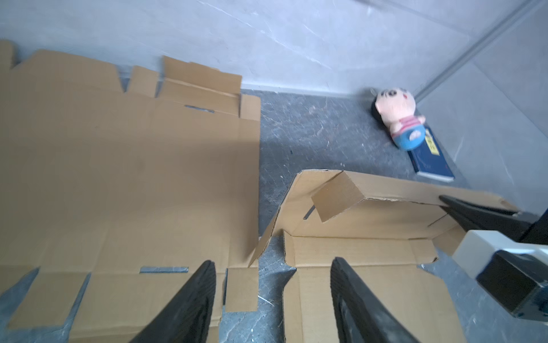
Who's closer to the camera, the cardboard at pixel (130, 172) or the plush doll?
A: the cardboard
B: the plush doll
A: the cardboard
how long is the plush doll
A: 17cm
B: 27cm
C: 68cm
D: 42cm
A: 17cm
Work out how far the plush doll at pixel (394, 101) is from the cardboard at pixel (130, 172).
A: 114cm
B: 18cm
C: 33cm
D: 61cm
D: 61cm
